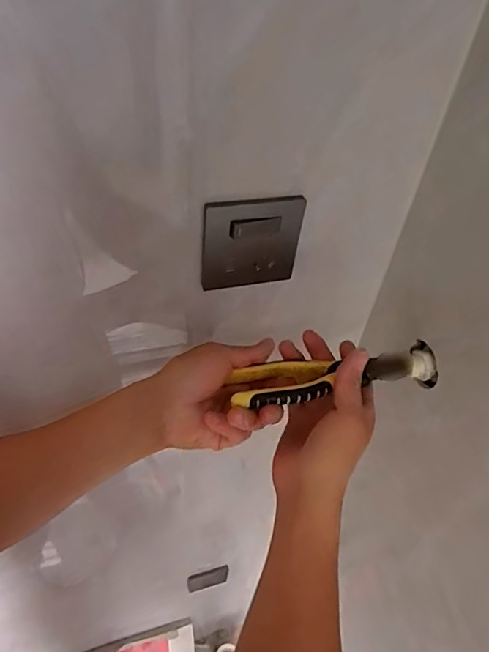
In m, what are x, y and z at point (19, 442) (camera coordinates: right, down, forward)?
(-0.185, 0.096, 0.400)

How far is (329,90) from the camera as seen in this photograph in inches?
14.01

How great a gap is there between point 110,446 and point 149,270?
0.496 feet

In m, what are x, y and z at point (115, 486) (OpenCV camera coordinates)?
(-0.444, 0.552, 1.667)

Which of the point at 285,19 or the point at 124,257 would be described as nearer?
the point at 285,19

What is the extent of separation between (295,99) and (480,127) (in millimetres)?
137

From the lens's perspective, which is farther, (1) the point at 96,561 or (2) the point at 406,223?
(1) the point at 96,561

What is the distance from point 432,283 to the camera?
1.448 ft

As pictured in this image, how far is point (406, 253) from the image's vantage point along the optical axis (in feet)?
1.526

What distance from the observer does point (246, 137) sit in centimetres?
36.2

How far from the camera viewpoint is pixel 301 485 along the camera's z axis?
0.407 meters

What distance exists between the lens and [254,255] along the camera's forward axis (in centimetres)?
43.0

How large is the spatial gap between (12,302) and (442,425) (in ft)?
1.304

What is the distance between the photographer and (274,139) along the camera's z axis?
1.223 feet

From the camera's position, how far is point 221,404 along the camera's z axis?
44.0cm

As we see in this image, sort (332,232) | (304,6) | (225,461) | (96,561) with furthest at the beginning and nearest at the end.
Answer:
(225,461) > (96,561) > (332,232) > (304,6)

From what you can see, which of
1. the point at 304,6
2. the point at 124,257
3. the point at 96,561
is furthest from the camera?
the point at 96,561

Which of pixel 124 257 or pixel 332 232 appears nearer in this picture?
pixel 124 257

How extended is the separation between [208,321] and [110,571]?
1.347 metres

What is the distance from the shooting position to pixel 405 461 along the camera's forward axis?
1.751ft

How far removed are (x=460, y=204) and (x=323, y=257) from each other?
0.416 feet

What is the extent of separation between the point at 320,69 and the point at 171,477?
157.0 cm

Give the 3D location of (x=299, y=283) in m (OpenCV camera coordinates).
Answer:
(0.053, -0.042, 0.473)
